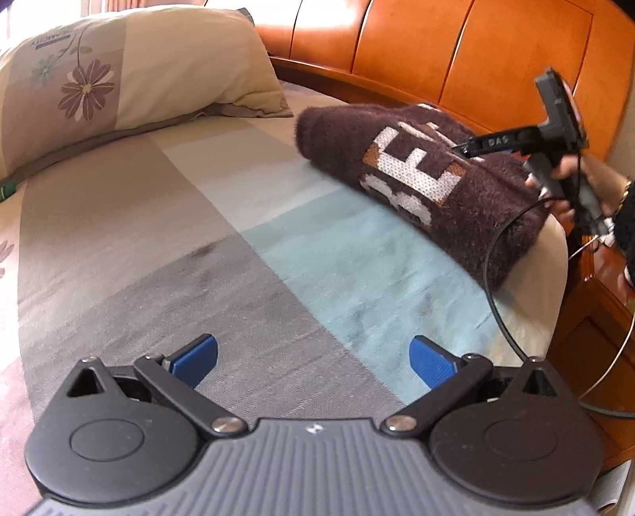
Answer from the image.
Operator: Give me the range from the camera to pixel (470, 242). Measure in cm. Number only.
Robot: 24.2
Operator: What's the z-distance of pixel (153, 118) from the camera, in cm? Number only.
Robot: 39.0
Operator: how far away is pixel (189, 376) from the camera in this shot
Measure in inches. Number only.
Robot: 4.1
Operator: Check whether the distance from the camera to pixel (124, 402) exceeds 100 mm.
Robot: Nope
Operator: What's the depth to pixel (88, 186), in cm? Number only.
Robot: 29.3
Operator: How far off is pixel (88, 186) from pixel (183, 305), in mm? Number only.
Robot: 252
